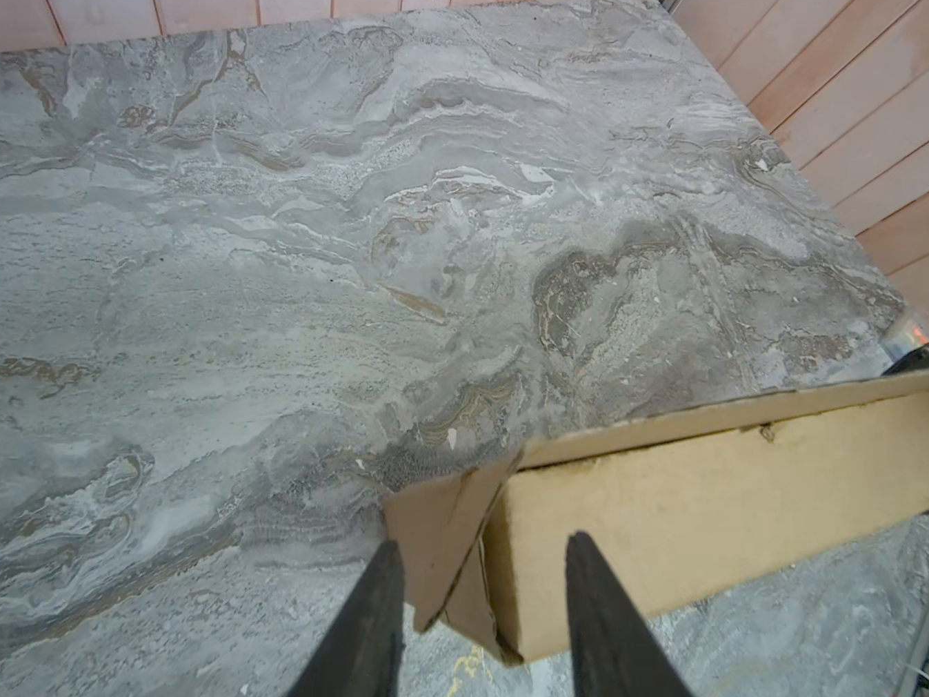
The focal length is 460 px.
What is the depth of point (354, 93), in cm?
41.5
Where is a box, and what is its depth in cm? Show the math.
Position in the image: (707, 495)
Endpoints: (707, 405), (768, 571)
Size in pixels = sqrt((768 - 707)^2 + (571 - 405)^2) = 177 px
Physical size ≈ 6.3 cm
Distance from the camera = focal length * physical size / size in pixels = 460 * 6.3 / 177 = 16.4 cm
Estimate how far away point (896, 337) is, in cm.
55.4
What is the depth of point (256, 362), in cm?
29.3
